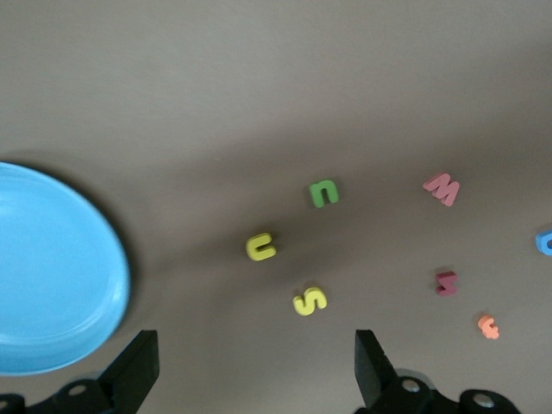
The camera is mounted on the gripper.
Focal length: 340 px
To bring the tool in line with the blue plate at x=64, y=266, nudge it left.
